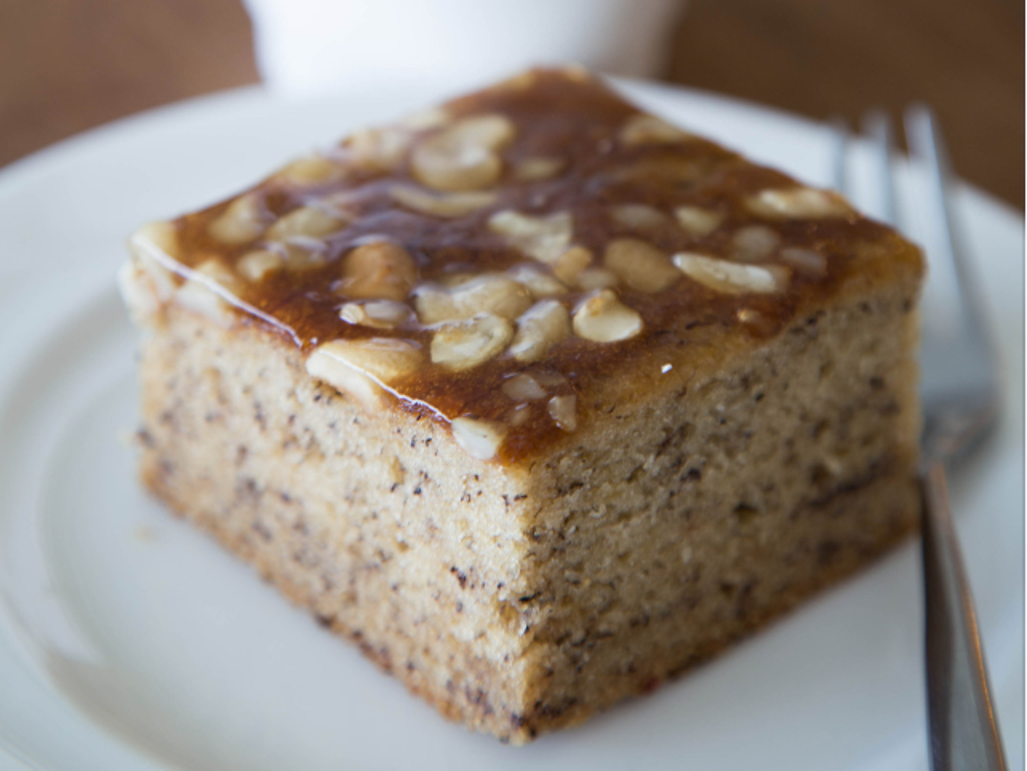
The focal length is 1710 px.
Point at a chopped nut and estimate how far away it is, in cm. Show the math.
Position in the image: (731, 274)
Edge pixels: (674, 263), (786, 283)
Apparent size = √((786 - 674)² + (283 - 263)²) = 114 px
True size ≈ 1.3 cm
Distance from the camera = focal length · true size / apparent size = 1710 · 1.3 / 114 = 19.5 cm
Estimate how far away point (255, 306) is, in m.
0.189
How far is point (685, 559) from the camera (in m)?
0.191
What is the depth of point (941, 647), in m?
0.182
